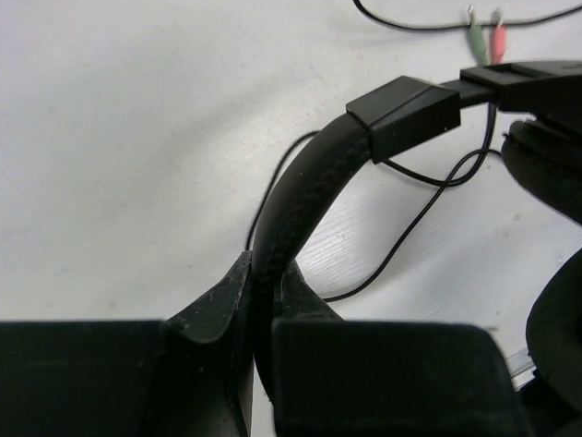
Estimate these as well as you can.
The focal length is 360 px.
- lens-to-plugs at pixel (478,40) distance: 279 mm
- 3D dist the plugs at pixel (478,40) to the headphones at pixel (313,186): 258 mm
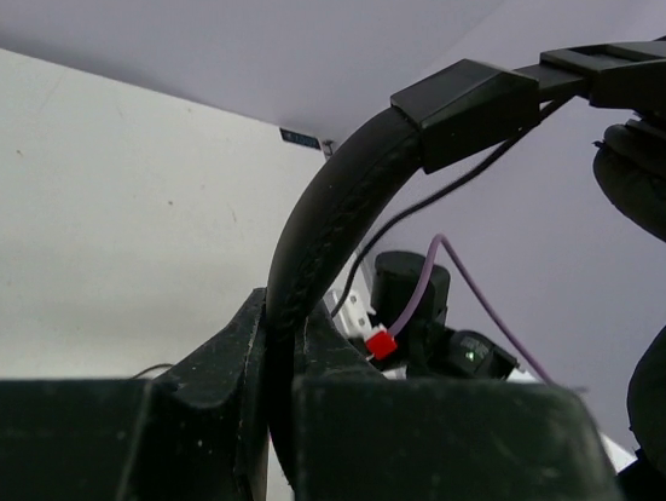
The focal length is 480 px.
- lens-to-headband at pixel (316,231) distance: 106 mm
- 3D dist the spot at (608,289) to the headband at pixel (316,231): 742 mm
